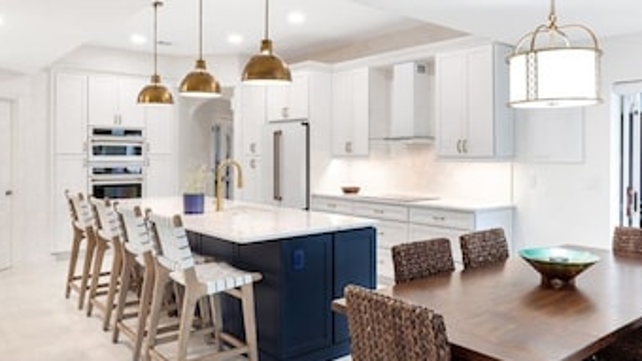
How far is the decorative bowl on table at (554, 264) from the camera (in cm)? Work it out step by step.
Opposite edges: (520, 257), (600, 257)
True size ~ 36.4 cm
Size in pixels = 600 - 520 = 80 px
Focal length ~ 540 px
Distance = focal length * true size / size in pixels = 540 * 36.4 / 80 = 245.7 cm
